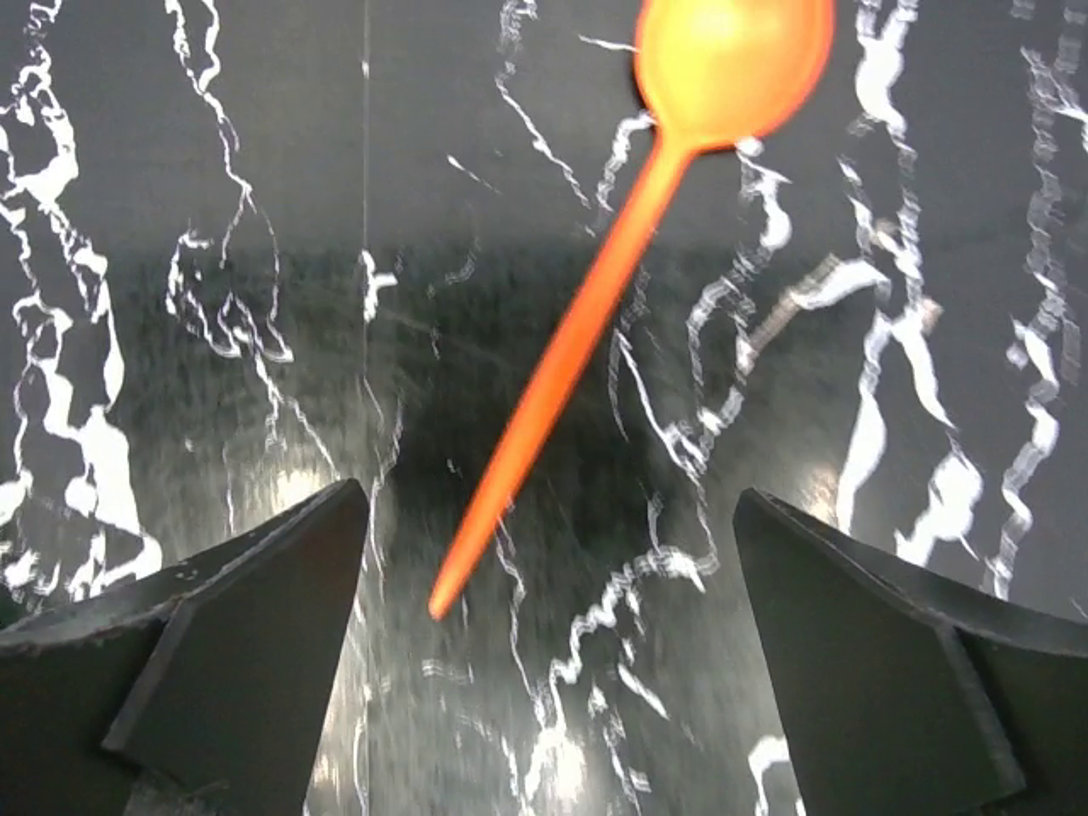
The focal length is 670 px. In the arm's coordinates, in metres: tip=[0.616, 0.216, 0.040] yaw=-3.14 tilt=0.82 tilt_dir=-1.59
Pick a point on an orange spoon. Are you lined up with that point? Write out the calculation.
Orange spoon: pixel (726, 68)
Where the gripper would land if it went straight down: (542, 485)
Offset right in the image ~ 0.043 m
Offset up in the image ~ 0.100 m
Image right, in the arm's axes = (cos(yaw), sin(yaw)) = (cos(-3.14), sin(-3.14)) = (-1.000, -0.002)
Image up, in the arm's axes = (-sin(yaw), cos(yaw)) = (0.002, -1.000)
Move = offset right * image right + offset up * image up = 0.043 * (-1.000, -0.002) + 0.100 * (0.002, -1.000) = (-0.043, -0.100) m
Goal = tip + move = (0.616, 0.216) + (-0.043, -0.100) = (0.573, 0.116) m
Length of the move = sqrt((-0.043)**2 + (-0.100)**2) = 0.109 m
Lined up (within 0.02 m)? 0.109 >= 0.02, so no
